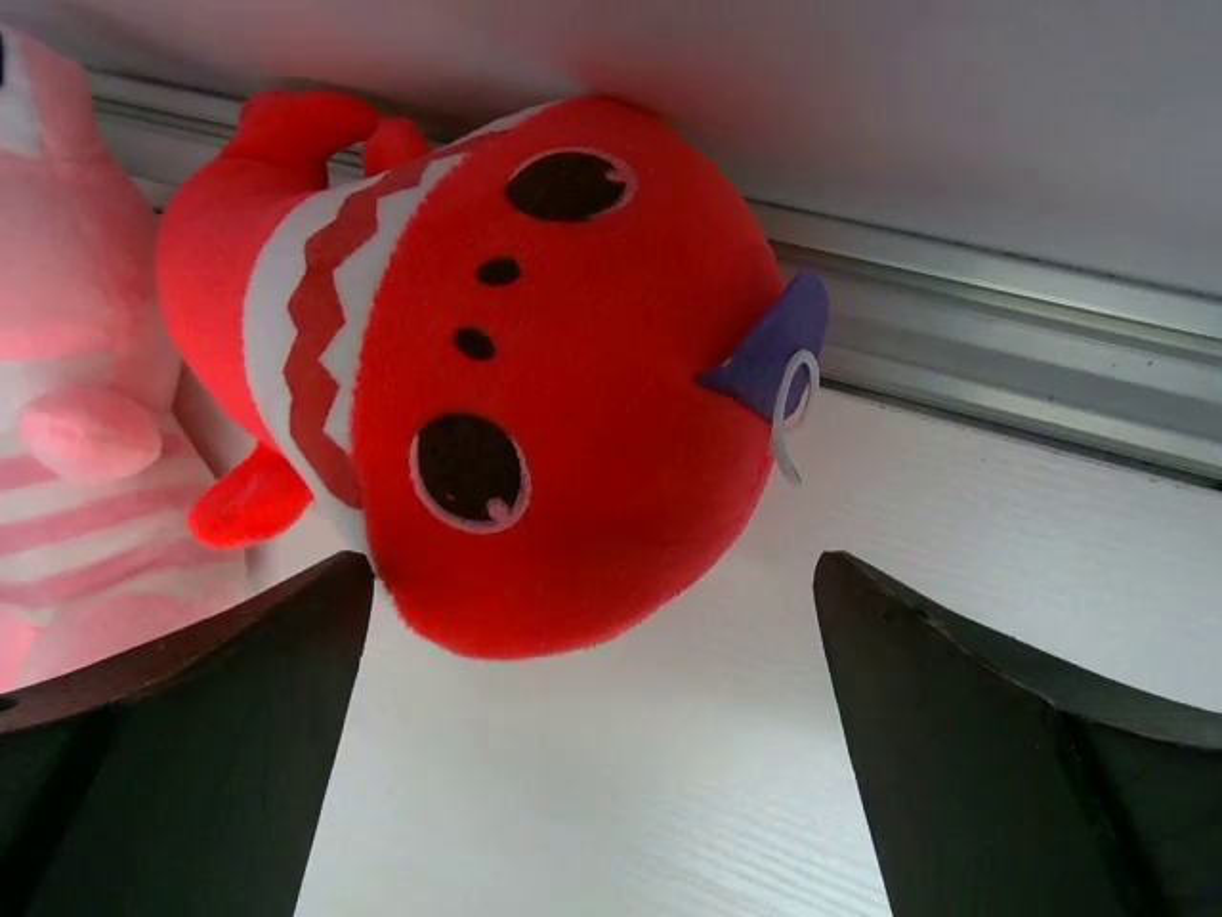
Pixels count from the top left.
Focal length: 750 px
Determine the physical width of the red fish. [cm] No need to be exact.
Around 10 cm across.

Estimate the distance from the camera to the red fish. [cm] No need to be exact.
The red fish sits about 12 cm away.

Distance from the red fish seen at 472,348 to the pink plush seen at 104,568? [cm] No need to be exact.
Just about 16 cm.

